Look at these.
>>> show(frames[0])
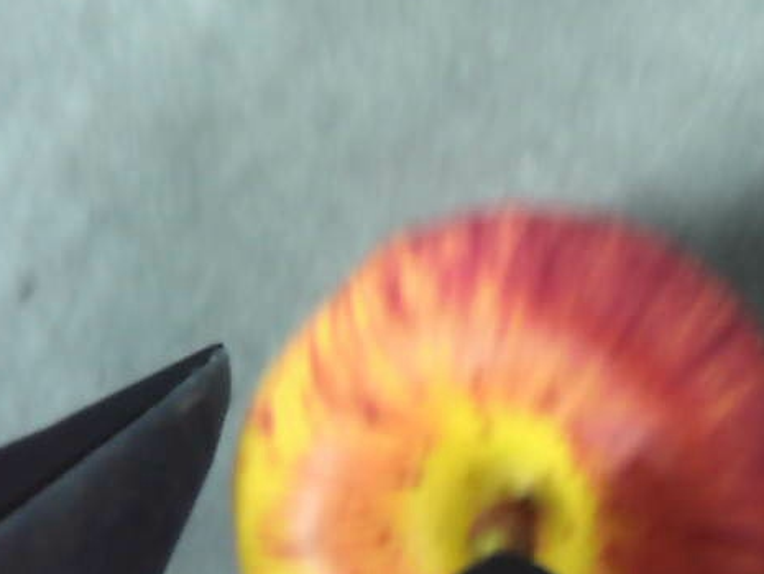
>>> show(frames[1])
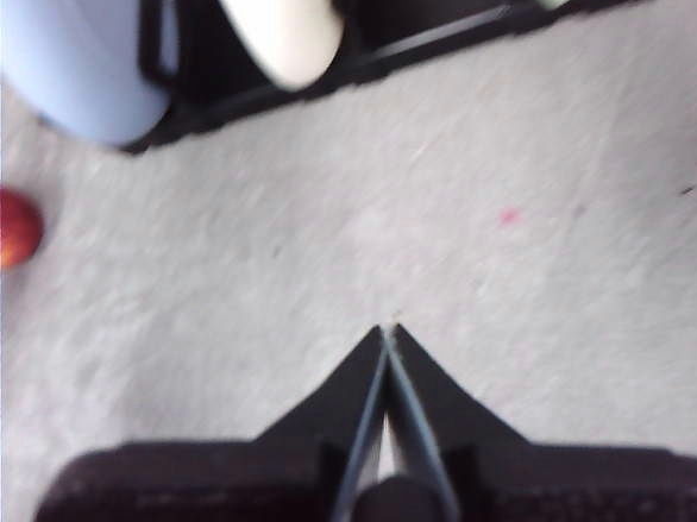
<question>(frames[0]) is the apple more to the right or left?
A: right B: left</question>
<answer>A</answer>
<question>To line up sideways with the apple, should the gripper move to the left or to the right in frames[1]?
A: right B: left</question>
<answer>B</answer>
